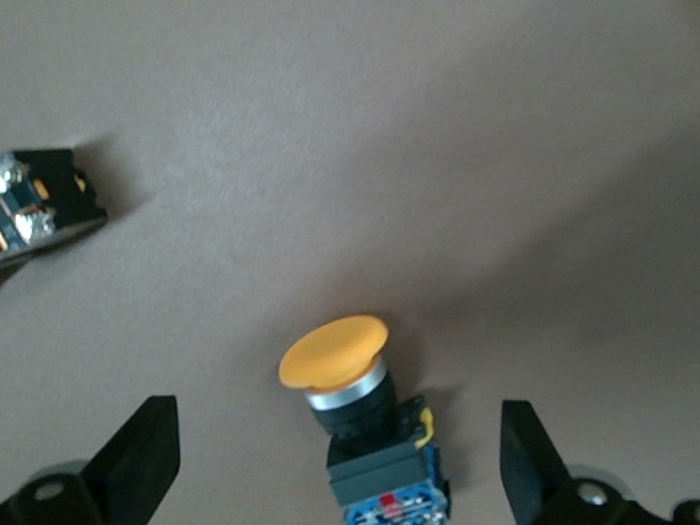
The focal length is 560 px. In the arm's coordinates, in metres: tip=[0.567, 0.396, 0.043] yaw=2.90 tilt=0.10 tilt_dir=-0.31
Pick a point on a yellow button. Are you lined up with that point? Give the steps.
Yellow button: at (351, 405)
Spot straight below the gripper: (352, 391)
Gap right in the image ~ -0.001 m
Gap up in the image ~ -0.005 m
Image right, in the arm's axes = (cos(yaw), sin(yaw)) = (cos(2.90), sin(2.90)) = (-0.971, 0.239)
Image up, in the arm's axes = (-sin(yaw), cos(yaw)) = (-0.239, -0.971)
Move = gap right * image right + gap up * image up = -0.001 * (-0.971, 0.239) + (-0.005) * (-0.239, -0.971) = (0.002, 0.005) m
Target = tip + move = (0.567, 0.396) + (0.002, 0.005) = (0.569, 0.401) m
Length of the move = sqrt(0.002**2 + 0.005**2) = 0.005 m
Lined up (within 0.02 m)? 0.005 < 0.02, so yes
